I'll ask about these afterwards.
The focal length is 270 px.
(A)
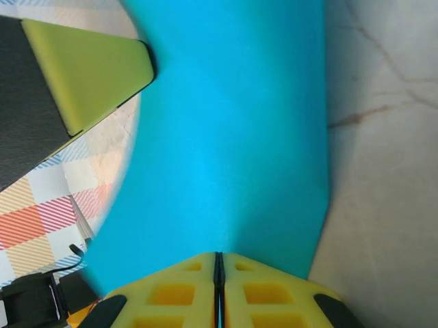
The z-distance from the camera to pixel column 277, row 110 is 6.1 centimetres.
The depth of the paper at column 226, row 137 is 7.9 centimetres.
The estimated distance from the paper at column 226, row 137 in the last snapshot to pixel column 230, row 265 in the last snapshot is 3.7 centimetres.
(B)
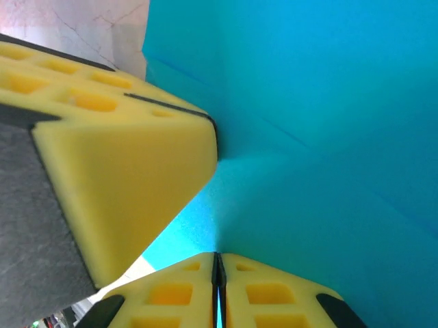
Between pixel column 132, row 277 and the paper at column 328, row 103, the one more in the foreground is the paper at column 328, row 103.
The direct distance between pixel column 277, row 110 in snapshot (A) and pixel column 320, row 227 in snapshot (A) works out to 2.9 centimetres.
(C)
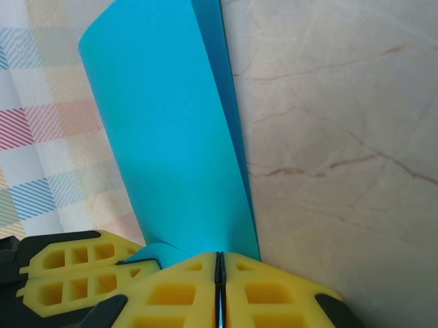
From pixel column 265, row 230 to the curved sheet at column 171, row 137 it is 4.5 centimetres.
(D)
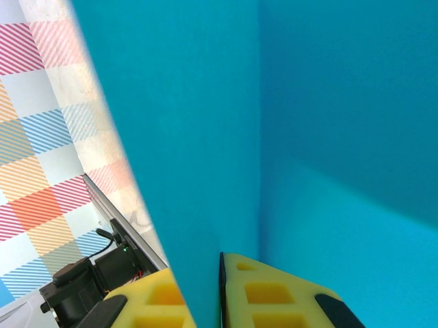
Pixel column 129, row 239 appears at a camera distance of 46.9 centimetres.
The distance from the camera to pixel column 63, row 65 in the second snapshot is 6.7 centimetres.
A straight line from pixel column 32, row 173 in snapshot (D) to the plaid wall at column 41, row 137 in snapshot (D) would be 8.8 centimetres long.
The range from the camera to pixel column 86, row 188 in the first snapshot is 38.3 centimetres.
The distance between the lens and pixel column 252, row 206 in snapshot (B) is 7.4 centimetres.
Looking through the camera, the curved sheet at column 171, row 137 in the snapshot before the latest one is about 9.5 centimetres away.
